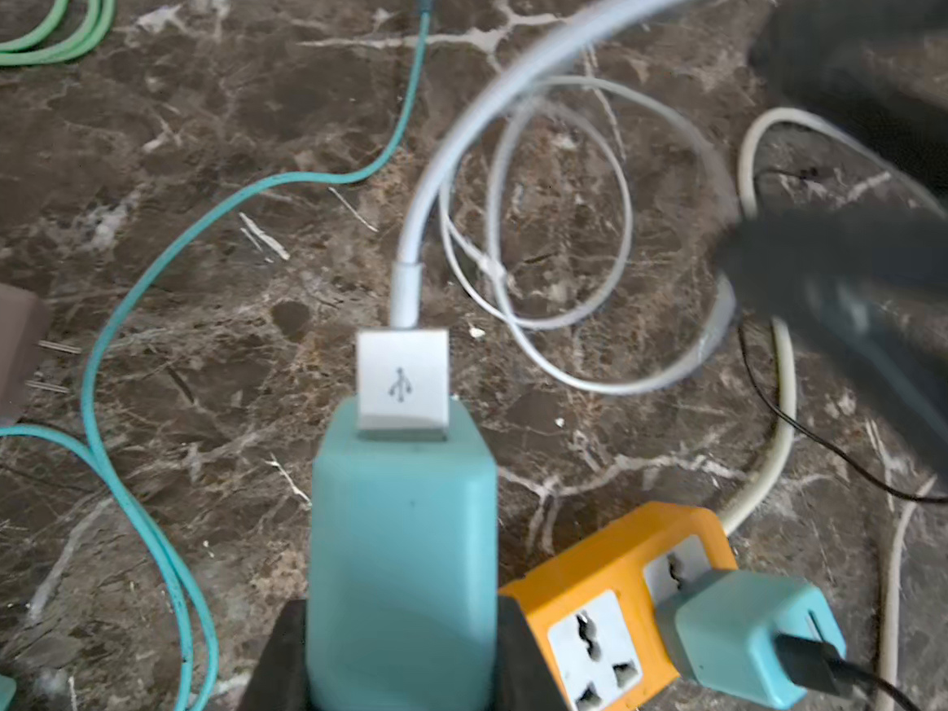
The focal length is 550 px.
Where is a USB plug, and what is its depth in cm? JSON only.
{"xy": [401, 381], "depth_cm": 7.8}
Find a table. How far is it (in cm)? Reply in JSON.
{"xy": [214, 126], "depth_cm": 23.6}
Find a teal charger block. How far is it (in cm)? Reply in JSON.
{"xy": [404, 558], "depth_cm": 7.1}
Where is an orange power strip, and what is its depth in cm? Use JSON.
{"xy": [612, 617], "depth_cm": 21.6}
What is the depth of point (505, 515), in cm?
24.3
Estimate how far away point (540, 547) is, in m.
0.245
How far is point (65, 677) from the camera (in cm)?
18.1
